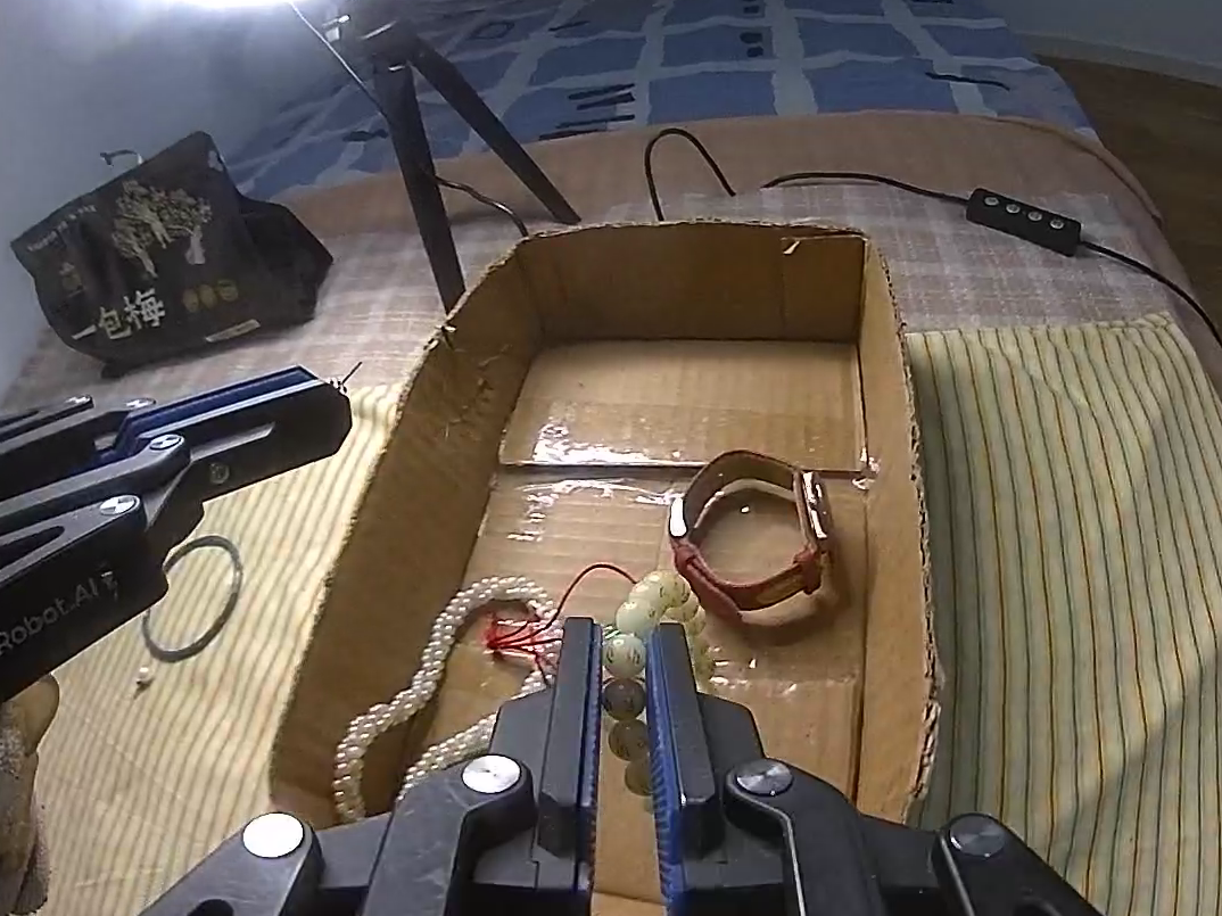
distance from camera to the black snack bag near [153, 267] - 40.0 centimetres
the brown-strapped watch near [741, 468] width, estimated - 5.5 centimetres
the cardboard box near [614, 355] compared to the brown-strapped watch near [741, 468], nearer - the brown-strapped watch
